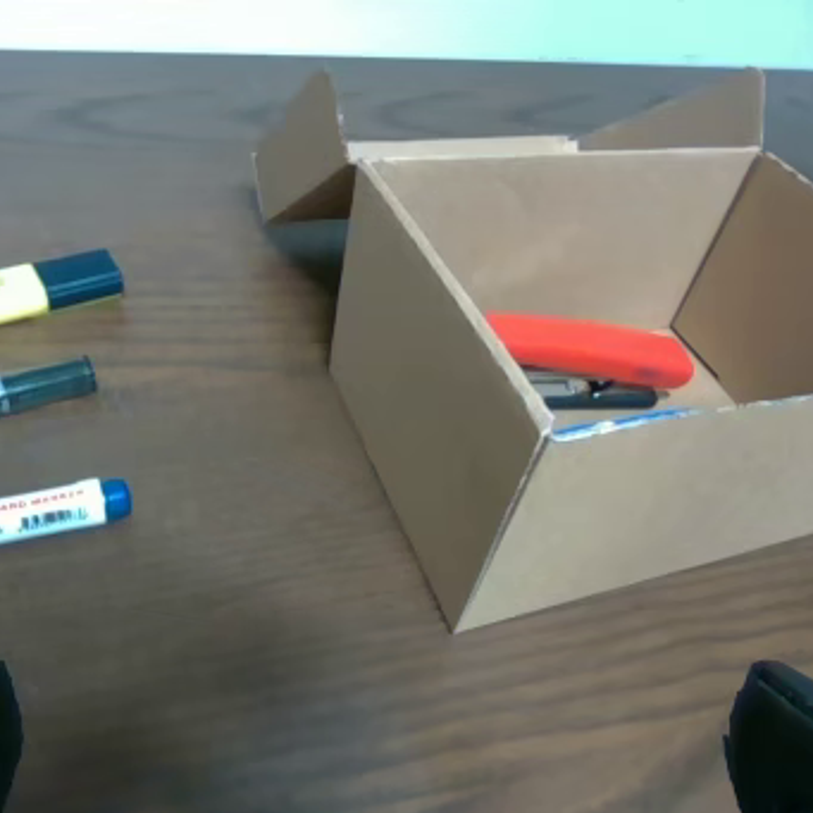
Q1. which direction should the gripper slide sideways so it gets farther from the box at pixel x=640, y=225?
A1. left

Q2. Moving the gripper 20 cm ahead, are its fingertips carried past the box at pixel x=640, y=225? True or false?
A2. false

